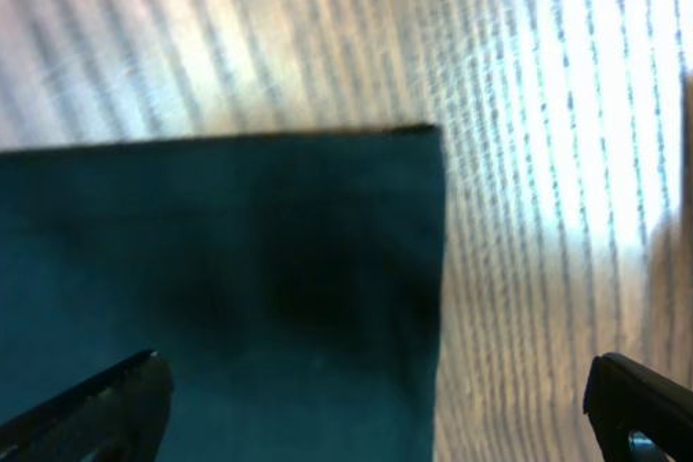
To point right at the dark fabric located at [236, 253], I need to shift 40 millimetres left and 8 millimetres up.
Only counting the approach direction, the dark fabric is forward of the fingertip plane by 39 millimetres.
